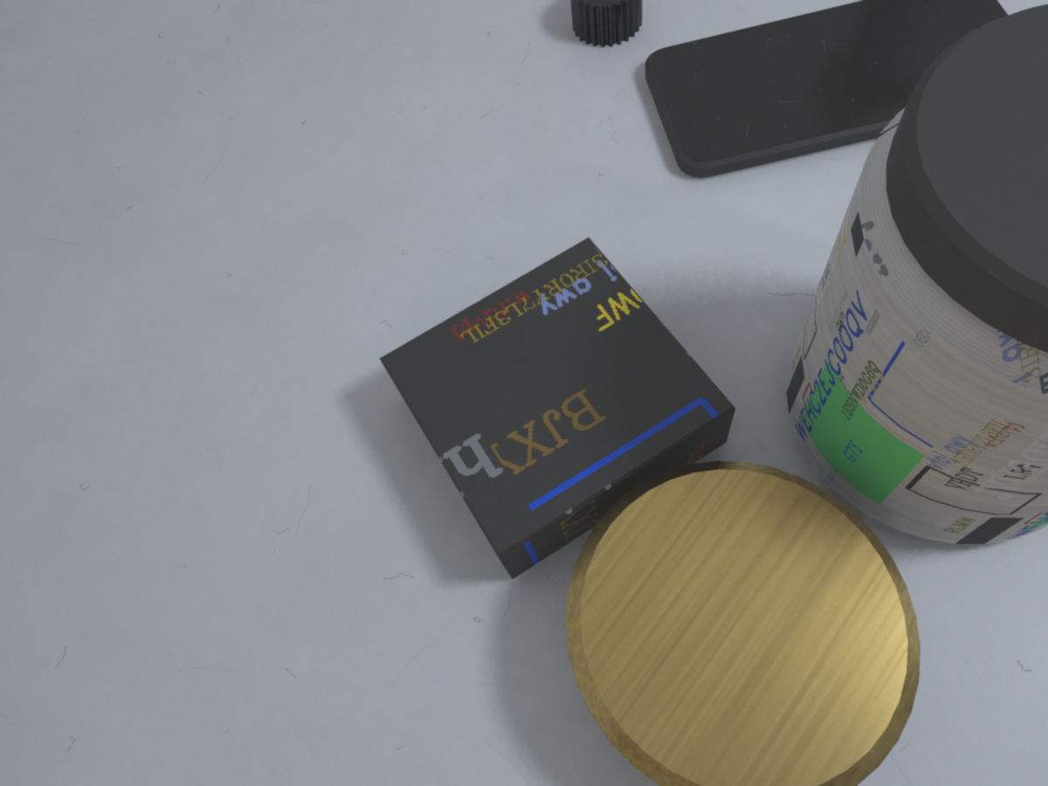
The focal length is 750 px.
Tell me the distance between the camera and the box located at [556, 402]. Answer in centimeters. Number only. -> 22.5
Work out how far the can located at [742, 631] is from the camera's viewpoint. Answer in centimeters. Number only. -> 18.2
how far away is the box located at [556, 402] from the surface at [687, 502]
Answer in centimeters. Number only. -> 5.0
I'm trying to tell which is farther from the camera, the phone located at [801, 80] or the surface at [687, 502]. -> phone located at [801, 80]
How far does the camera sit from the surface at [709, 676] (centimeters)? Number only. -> 17.9
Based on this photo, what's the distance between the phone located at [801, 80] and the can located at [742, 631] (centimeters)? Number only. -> 21.9
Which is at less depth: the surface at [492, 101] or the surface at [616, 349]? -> surface at [616, 349]
